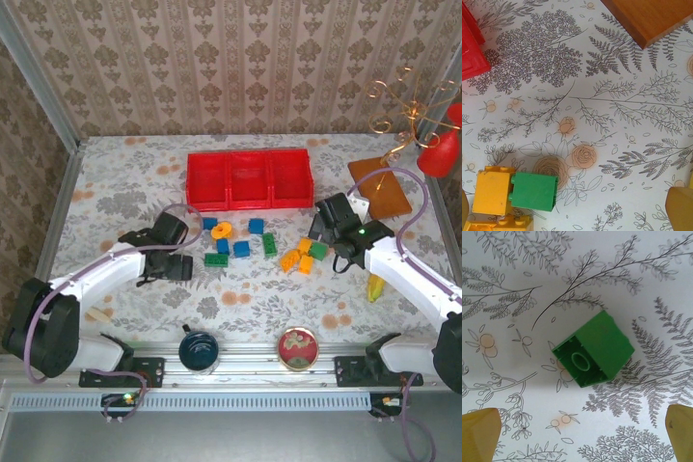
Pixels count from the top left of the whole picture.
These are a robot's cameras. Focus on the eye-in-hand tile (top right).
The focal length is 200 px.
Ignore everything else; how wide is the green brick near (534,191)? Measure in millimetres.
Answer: 40 mm
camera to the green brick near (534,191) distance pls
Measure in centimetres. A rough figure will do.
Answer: 18 cm
